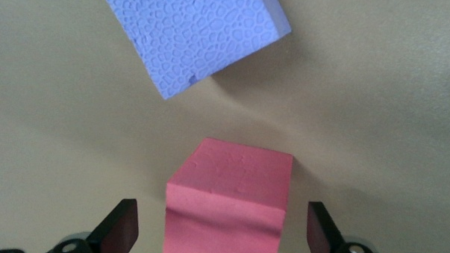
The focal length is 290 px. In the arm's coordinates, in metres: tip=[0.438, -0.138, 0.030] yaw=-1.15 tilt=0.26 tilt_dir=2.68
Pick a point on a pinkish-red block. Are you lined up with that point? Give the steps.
Pinkish-red block: at (227, 194)
Where the gripper would land: (223, 215)
Gap right in the picture ≈ 0.008 m
Gap up in the picture ≈ 0.025 m
Picture right, in the arm's axes = (cos(yaw), sin(yaw)) = (cos(-1.15), sin(-1.15)) = (0.408, -0.913)
Picture up, in the arm's axes = (-sin(yaw), cos(yaw)) = (0.913, 0.408)
Move = gap right × picture right + gap up × picture up = 0.008 × (0.408, -0.913) + 0.025 × (0.913, 0.408) = (0.026, 0.003) m
Goal = tip + move = (0.438, -0.138) + (0.026, 0.003) = (0.464, -0.135) m
Length of the move = √(0.026² + 0.003²) = 0.026 m
Lined up (within 0.02 m)? 0.026 ≥ 0.02, so no
